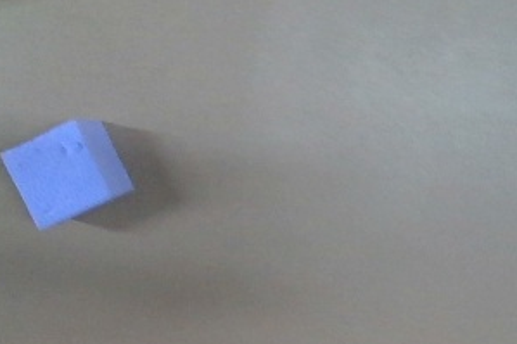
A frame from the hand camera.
### Would you mind estimating how wide the purple block located at (x=66, y=172) is?
75 millimetres.

### what is distance of the purple block located at (x=66, y=172) to the camera
464 millimetres.

